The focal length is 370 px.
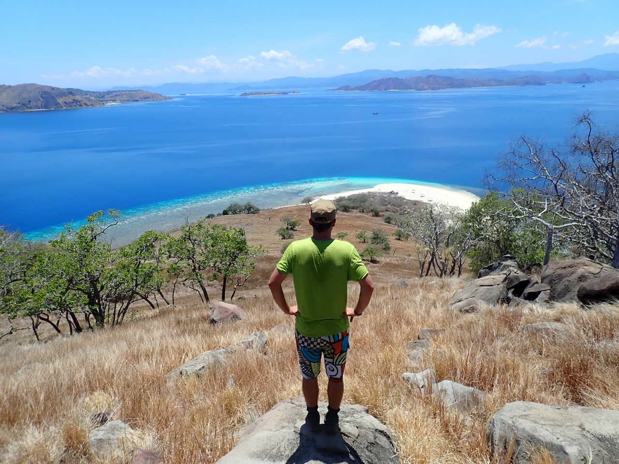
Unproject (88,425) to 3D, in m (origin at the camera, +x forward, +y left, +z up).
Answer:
(3.54, 2.13, -1.86)

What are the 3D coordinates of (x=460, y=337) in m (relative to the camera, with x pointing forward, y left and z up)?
(5.60, -2.30, -1.60)

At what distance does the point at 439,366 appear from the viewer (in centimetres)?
445

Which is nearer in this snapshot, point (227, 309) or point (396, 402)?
point (396, 402)

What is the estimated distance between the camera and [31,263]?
18.7 meters

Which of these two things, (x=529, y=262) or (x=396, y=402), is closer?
(x=396, y=402)

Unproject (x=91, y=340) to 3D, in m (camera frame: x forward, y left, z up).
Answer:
(9.68, 5.73, -2.85)

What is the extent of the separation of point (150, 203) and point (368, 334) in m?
67.6

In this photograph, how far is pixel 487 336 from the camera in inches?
223

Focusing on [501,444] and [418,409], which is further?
[418,409]

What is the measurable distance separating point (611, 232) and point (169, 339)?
1368cm

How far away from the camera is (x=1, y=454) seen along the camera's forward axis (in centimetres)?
314

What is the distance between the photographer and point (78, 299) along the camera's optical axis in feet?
46.2

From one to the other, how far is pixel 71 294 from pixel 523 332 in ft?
49.7

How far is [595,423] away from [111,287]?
15.8m

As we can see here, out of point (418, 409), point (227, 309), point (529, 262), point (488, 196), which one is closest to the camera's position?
point (418, 409)

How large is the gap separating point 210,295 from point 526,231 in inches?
830

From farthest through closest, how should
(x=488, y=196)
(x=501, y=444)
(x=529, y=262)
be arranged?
(x=488, y=196), (x=529, y=262), (x=501, y=444)

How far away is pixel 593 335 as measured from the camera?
5070 mm

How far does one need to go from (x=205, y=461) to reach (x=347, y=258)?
215 cm

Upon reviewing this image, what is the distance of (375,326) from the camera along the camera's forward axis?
23.2 feet

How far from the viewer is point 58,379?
5.07 m

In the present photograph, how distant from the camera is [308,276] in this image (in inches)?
118
